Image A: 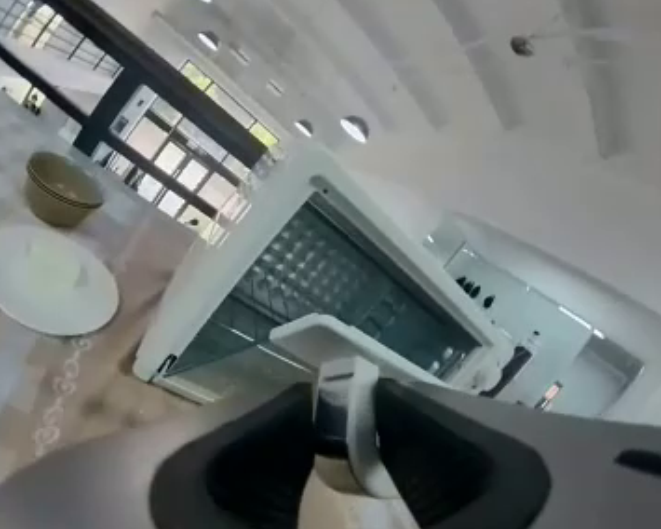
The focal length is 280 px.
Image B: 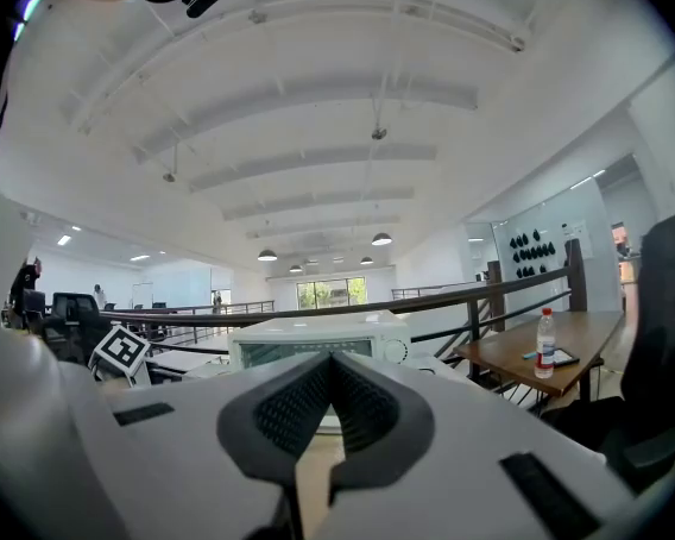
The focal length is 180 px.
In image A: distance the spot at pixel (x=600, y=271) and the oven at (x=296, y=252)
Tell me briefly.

Best guess: 306.8 centimetres.

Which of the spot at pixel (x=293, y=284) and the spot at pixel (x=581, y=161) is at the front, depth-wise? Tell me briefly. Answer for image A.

Should be the spot at pixel (x=293, y=284).

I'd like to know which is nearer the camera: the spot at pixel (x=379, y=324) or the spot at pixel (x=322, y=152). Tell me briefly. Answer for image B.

Looks like the spot at pixel (x=379, y=324).

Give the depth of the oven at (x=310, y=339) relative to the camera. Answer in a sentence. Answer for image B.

The camera is 37.2 centimetres from the oven at (x=310, y=339).

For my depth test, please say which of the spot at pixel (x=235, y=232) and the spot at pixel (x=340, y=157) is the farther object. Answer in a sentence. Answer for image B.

The spot at pixel (x=235, y=232) is farther.

